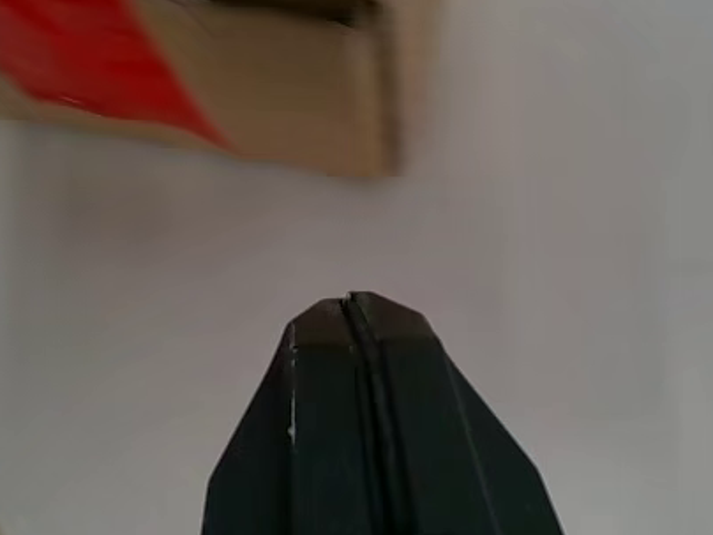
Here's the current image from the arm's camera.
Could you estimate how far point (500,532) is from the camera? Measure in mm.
about 60 mm
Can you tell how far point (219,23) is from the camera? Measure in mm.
about 115 mm
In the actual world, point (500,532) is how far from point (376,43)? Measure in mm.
about 82 mm
